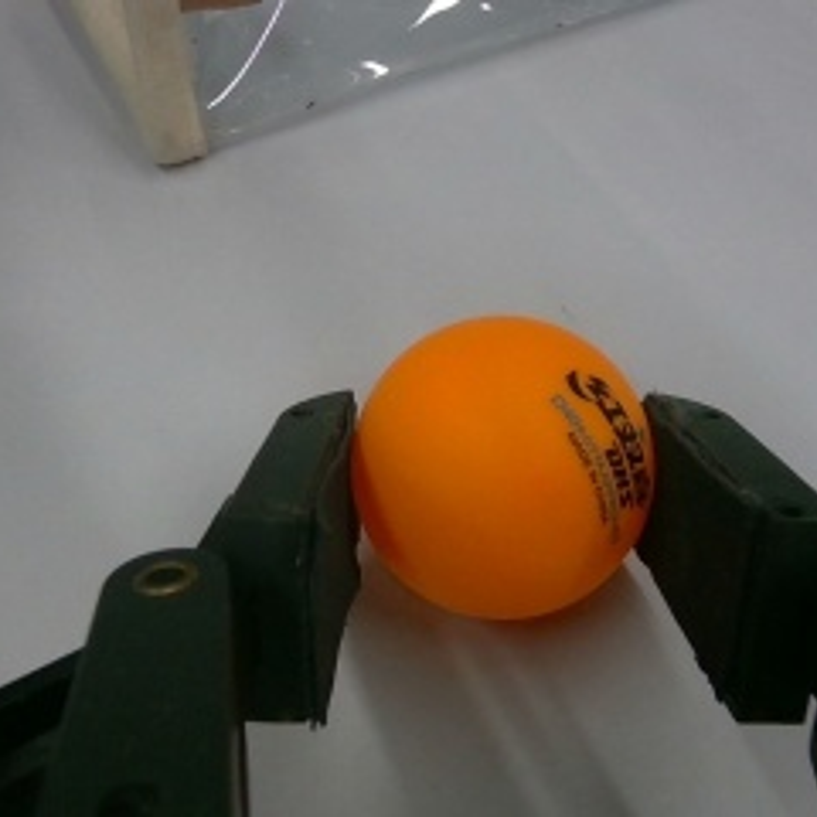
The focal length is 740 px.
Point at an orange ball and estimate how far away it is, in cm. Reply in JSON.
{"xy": [502, 471], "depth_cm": 7.0}
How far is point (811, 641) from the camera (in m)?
0.069
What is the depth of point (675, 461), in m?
0.083
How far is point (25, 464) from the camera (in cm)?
11.9
